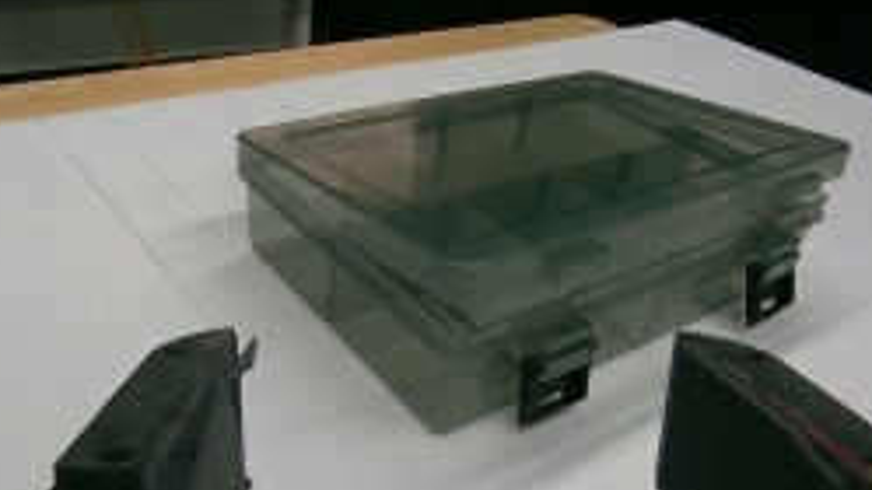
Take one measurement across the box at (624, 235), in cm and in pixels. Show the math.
Real span ≈ 20.6 cm
Endpoints: (299, 290), (824, 202)
Span in pixels = √((824 − 299)² + (290 − 202)²) = 532 px
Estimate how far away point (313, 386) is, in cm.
24.7
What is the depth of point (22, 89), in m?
0.458
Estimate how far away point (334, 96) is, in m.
0.447
